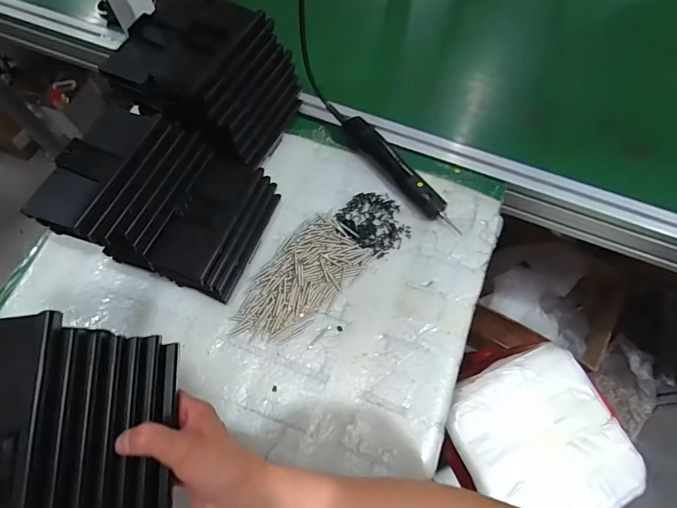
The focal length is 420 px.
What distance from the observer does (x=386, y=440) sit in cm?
48.7

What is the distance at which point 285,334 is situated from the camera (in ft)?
1.746

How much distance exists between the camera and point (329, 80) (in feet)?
2.727

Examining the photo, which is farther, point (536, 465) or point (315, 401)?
point (536, 465)

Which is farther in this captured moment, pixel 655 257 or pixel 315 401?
pixel 655 257

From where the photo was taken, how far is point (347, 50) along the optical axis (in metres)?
0.793

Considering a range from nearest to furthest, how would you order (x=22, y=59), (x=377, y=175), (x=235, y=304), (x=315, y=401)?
(x=315, y=401) < (x=235, y=304) < (x=377, y=175) < (x=22, y=59)

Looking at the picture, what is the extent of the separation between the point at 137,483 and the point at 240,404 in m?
0.191

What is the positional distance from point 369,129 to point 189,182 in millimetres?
272

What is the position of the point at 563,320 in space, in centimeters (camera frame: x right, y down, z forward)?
(61.0, 18.0, 113.9)

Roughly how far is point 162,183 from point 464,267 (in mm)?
410

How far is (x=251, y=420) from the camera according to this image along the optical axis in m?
0.491

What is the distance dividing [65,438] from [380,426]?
12.93 inches

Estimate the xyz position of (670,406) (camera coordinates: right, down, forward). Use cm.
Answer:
(92.4, 42.3, 116.7)

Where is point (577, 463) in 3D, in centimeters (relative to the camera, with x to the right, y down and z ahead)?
(41.3, 36.1, 72.5)

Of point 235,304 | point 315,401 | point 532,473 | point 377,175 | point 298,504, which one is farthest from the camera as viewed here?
point 532,473

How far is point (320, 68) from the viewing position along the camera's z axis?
0.828 meters

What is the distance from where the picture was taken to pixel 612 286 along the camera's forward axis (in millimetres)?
1104

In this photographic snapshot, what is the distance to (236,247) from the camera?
1.736 feet

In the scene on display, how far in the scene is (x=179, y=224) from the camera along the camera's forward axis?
1.748ft

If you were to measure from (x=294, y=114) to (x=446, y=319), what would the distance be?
398 millimetres

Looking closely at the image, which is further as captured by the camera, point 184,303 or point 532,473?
point 532,473

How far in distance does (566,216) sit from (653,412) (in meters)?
0.870
